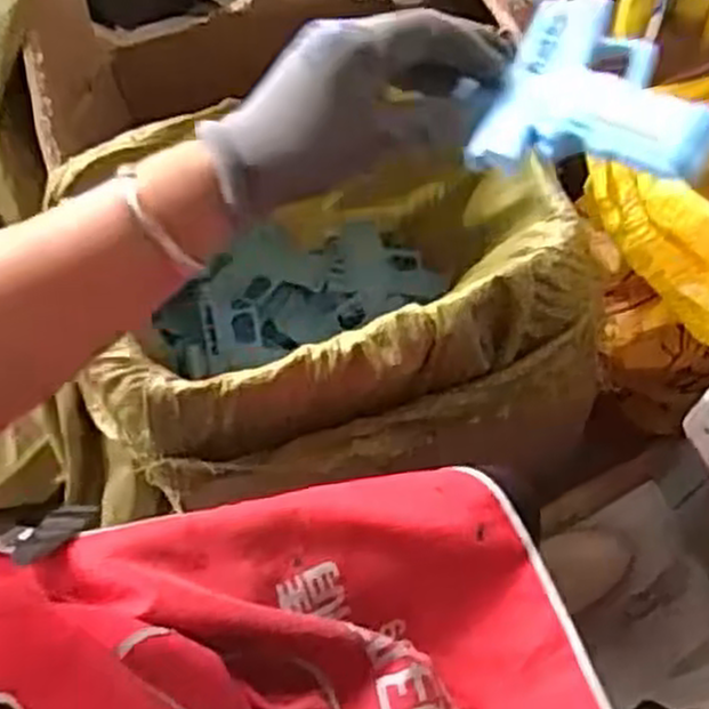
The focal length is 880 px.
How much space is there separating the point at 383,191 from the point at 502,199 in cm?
18.0

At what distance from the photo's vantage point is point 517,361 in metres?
0.80

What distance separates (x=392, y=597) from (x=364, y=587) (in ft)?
0.07

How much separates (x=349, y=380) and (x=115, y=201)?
1.102ft

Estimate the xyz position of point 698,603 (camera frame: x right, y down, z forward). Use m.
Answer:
(0.415, 0.301, 1.011)

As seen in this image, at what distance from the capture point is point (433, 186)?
3.179 ft

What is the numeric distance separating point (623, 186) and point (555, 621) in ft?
1.45

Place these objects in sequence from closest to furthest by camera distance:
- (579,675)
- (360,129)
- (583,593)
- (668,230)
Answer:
(360,129)
(579,675)
(668,230)
(583,593)

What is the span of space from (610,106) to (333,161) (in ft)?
0.42

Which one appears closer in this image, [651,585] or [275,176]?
[275,176]

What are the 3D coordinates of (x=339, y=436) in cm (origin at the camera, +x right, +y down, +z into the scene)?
(-1.0, 7.2, 77.3)

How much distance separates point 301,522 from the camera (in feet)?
1.96

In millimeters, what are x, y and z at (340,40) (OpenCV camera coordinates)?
(-5, -143, 406)

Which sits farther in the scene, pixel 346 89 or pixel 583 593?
pixel 583 593

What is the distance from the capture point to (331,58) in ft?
1.33

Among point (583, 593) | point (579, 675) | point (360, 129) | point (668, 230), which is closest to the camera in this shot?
point (360, 129)

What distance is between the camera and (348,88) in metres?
0.41

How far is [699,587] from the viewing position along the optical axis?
1.02m

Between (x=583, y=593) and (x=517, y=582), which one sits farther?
(x=583, y=593)

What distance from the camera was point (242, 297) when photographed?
1046 mm

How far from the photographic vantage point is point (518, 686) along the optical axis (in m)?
0.59

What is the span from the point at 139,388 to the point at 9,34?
365mm

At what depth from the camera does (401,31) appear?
40.3cm
